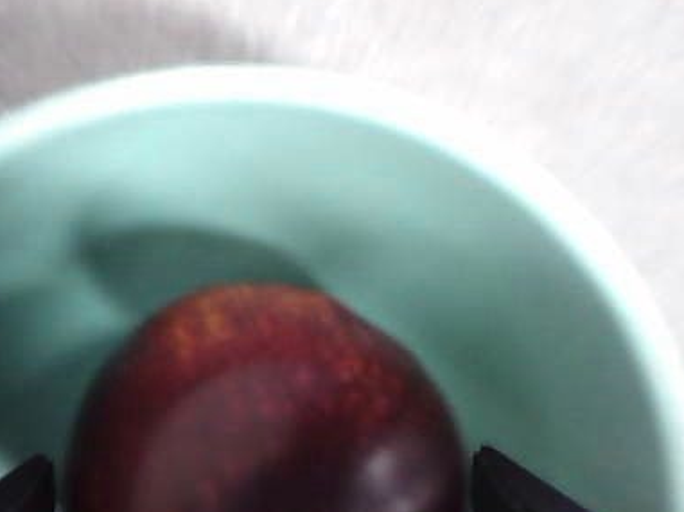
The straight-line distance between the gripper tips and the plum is 2.7cm.
